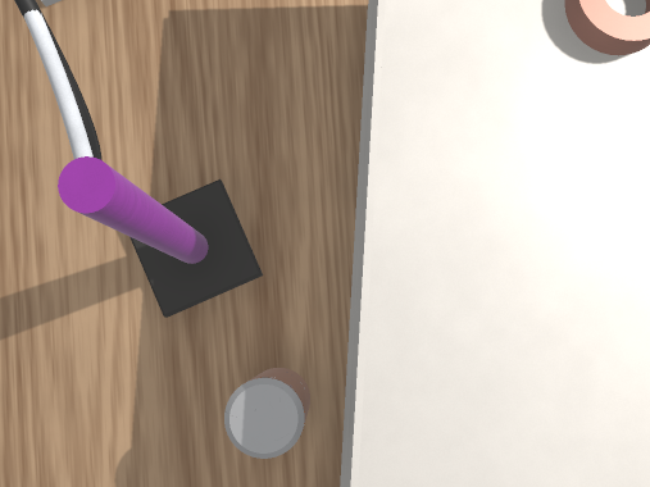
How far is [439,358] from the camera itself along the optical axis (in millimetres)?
360

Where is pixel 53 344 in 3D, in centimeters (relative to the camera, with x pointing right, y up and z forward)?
(-23.1, -8.6, 58.0)

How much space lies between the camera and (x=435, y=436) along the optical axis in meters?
0.355

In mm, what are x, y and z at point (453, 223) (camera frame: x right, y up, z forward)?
(69, 11, 369)

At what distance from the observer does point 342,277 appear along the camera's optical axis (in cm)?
58.5

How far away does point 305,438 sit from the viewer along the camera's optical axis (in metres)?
0.568

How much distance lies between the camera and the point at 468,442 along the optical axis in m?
0.354

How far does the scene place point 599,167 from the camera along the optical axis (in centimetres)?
37.2

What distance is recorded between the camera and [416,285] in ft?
1.198

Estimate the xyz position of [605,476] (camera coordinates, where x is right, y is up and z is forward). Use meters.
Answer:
(0.149, -0.123, 0.351)

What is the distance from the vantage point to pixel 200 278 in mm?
571

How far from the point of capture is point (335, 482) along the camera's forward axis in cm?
56.3
